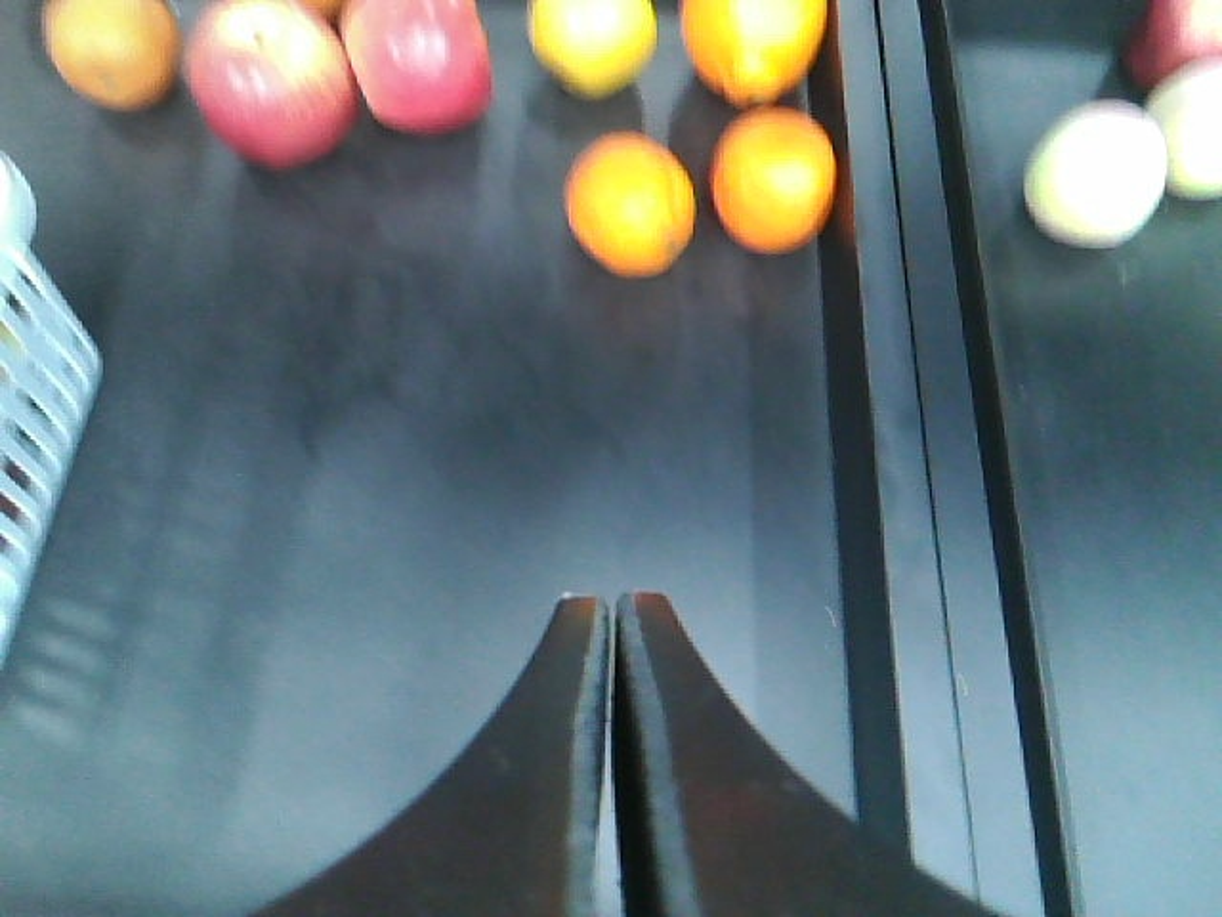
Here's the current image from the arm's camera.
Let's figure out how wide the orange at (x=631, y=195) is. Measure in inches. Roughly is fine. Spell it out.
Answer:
Three inches.
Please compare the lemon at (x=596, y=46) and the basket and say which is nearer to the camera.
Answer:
The basket.
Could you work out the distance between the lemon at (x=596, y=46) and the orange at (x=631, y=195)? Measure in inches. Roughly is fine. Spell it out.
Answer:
Five inches.
